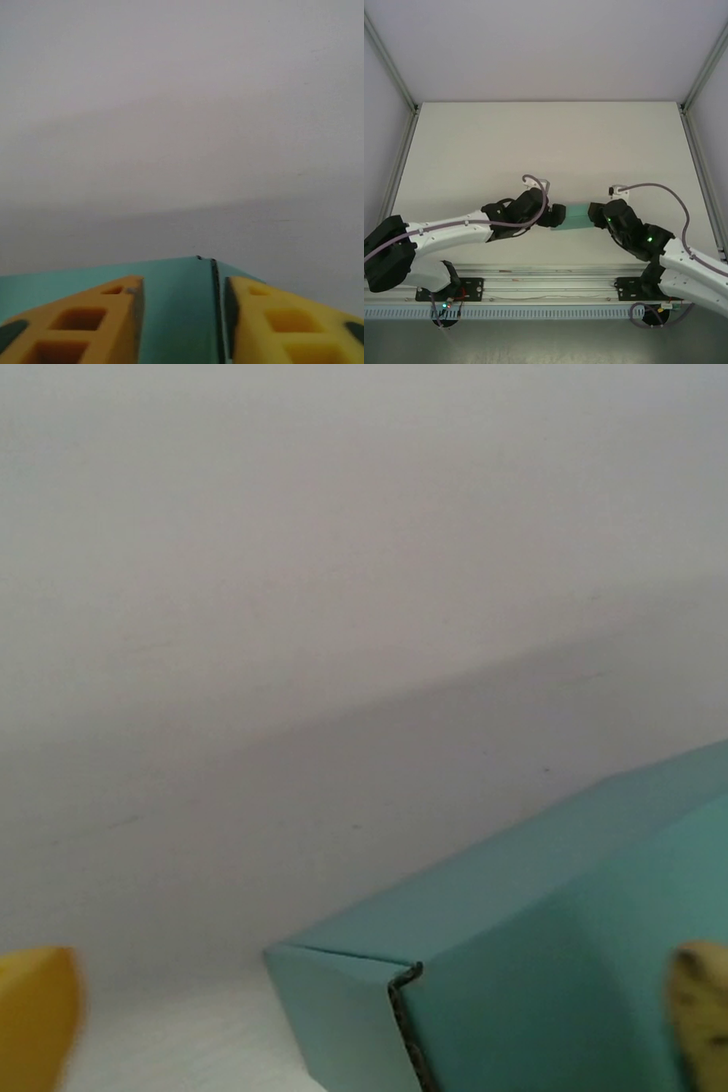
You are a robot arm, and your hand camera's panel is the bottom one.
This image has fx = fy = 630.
### How far forward must the end effector still travel before its fingertips draw even with the box at (606, 921)? Give it in millimetres. No need to be exact. Reply in plain English.
13 mm ahead.

### To get my fingers lined up with the box at (606, 921), which way and how far do I move sideways? Give it in millimetres. No need to be exact. Reply in plain English.
About 39 mm right.

